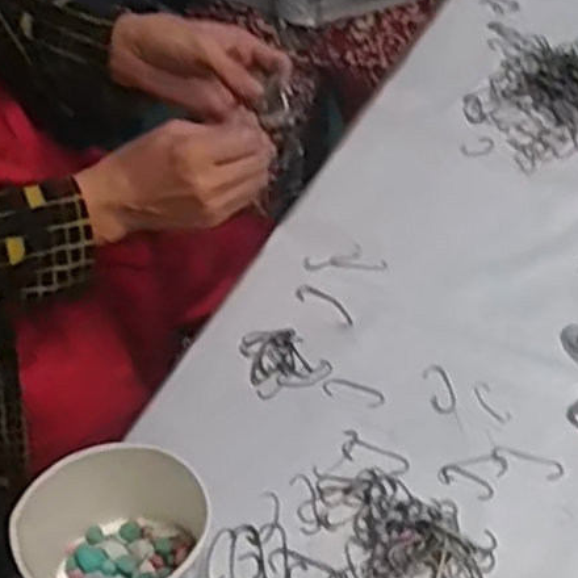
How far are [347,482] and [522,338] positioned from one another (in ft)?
0.579

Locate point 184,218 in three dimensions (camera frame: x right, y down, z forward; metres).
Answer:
(-0.070, -0.047, 0.637)

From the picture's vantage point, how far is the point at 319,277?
0.674 meters

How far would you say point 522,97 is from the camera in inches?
33.10

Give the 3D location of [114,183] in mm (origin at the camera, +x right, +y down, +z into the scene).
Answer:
(-117, -70, 643)

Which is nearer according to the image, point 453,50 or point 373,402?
point 373,402

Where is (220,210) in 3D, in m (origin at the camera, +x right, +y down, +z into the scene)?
(-0.046, -0.053, 0.640)

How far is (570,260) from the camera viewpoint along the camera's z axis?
0.684 m

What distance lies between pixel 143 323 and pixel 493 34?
0.457 meters

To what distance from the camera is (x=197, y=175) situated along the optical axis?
610 millimetres

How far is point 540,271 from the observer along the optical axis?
67.9cm

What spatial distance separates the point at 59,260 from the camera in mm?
645

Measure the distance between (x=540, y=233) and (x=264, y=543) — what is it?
35.2cm

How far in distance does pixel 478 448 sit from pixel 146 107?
408 millimetres

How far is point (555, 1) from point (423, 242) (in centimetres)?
42.4

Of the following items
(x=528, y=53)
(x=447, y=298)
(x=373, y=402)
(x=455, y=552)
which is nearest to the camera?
(x=455, y=552)

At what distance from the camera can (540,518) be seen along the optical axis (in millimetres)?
522

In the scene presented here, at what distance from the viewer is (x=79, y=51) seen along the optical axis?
0.735 metres

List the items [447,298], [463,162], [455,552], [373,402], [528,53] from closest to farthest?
[455,552] < [373,402] < [447,298] < [463,162] < [528,53]

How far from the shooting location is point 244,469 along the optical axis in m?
0.558

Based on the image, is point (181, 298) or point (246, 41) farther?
point (181, 298)

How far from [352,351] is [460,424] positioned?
96 millimetres

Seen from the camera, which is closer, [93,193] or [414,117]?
[93,193]
